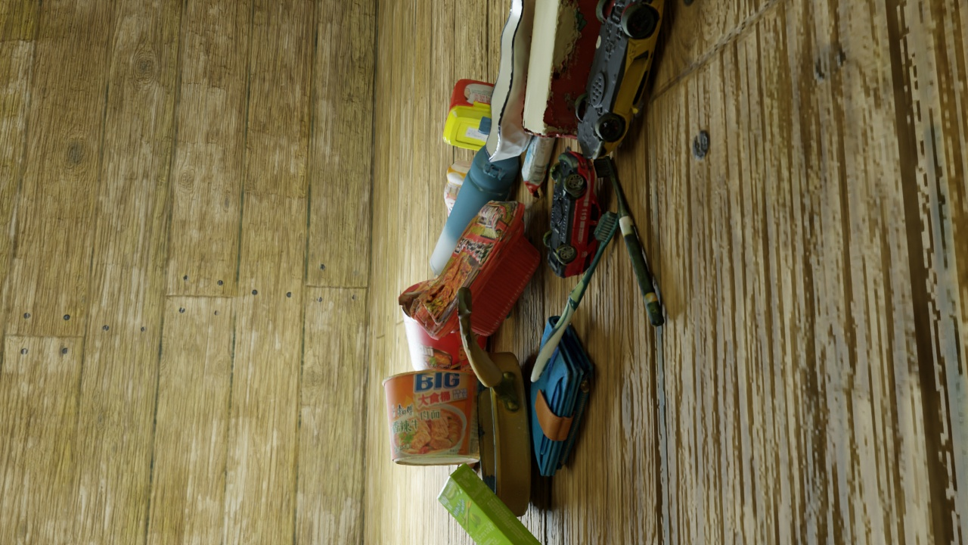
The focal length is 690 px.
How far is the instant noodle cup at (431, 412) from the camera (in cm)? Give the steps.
Edge pixels: (387, 415), (476, 415)
Physical span across the line of sight ≈ 12.3 cm
Apparent span = 476 - 387 = 89 px
Distance = focal length * physical span / apparent span = 690 * 12.3 / 89 = 95.4 cm
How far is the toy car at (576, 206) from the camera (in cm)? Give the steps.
Edge pixels: (578, 152), (567, 277)
Physical span across the line of sight ≈ 11.9 cm
Apparent span = sqrt((578 - 567)^2 + (277 - 152)^2) = 125 px
Distance = focal length * physical span / apparent span = 690 * 11.9 / 125 = 65.7 cm
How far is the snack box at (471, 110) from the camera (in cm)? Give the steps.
Edge pixels: (478, 80), (462, 148)
Physical span across the line of sight ≈ 9.6 cm
Apparent span = sqrt((478 - 462)^2 + (148 - 80)^2) = 70 px
Distance = focal length * physical span / apparent span = 690 * 9.6 / 70 = 94.6 cm
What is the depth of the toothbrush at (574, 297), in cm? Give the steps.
Edge pixels: (614, 212), (530, 381)
Physical span across the line of sight ≈ 17.6 cm
Apparent span = sqrt((614 - 530)^2 + (381 - 212)^2) = 189 px
Distance = focal length * physical span / apparent span = 690 * 17.6 / 189 = 64.3 cm
